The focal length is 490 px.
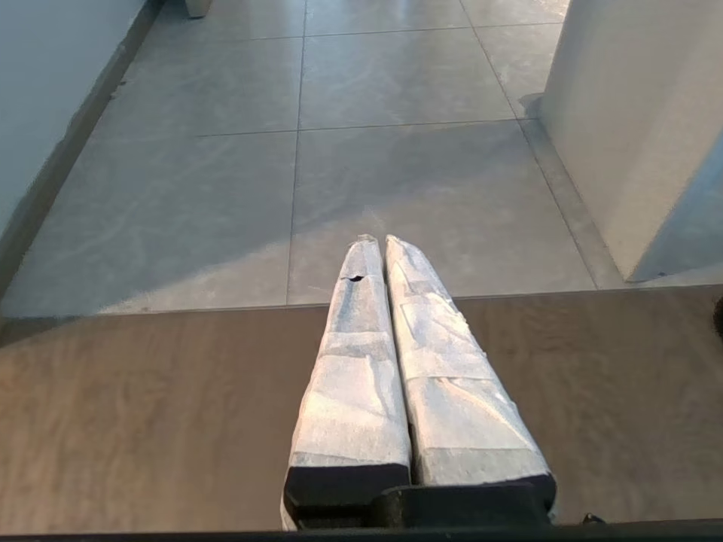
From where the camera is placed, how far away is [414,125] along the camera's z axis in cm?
138.7

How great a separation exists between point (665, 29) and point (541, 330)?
1.790 ft

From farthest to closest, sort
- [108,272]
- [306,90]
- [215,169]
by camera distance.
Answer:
[306,90]
[215,169]
[108,272]

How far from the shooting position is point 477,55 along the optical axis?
1.657 meters

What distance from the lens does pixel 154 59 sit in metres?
1.697

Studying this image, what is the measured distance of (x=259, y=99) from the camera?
1500mm

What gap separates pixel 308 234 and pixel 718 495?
83.9 centimetres

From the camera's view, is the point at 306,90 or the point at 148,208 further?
the point at 306,90

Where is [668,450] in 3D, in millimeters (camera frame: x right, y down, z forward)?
(470, 276, 771)

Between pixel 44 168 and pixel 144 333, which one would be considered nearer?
pixel 144 333

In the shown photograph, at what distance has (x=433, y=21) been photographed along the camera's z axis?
185.2 centimetres

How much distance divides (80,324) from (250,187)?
499 mm

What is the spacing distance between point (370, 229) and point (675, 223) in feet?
1.848

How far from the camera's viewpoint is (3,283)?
0.981 meters

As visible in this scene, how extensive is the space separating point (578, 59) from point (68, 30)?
131.4 centimetres

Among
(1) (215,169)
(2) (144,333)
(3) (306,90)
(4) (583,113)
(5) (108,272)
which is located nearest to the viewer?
(2) (144,333)

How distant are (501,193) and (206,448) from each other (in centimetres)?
85.0

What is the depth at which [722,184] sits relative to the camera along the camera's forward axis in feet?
3.903

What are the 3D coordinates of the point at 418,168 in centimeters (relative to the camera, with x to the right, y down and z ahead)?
(14.1, -25.6, 125.4)

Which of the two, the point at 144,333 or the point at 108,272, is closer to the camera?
the point at 144,333

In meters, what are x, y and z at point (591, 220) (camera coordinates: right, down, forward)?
(0.508, -0.110, 1.115)

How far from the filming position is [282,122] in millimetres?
1406

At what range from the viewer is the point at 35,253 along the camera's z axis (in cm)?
106.7
